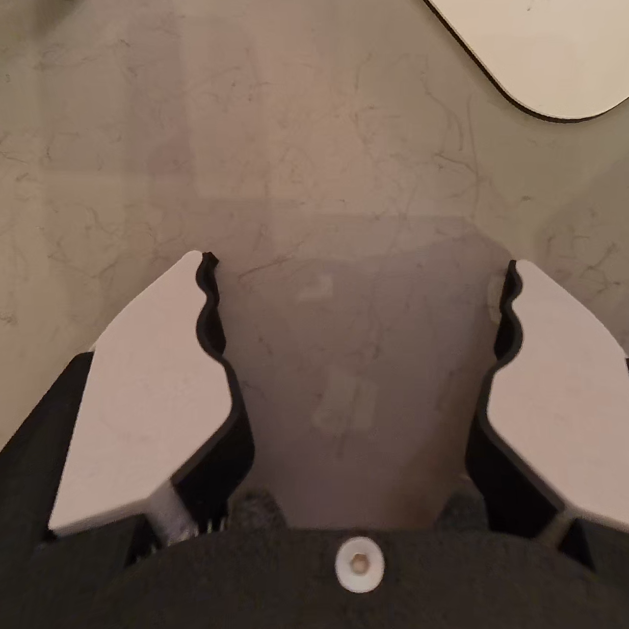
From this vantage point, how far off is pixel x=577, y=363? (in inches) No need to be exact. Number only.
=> 3
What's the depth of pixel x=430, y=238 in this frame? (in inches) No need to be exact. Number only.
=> 5
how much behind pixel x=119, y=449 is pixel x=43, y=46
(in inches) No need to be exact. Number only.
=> 3
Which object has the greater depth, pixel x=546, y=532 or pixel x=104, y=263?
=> pixel x=104, y=263
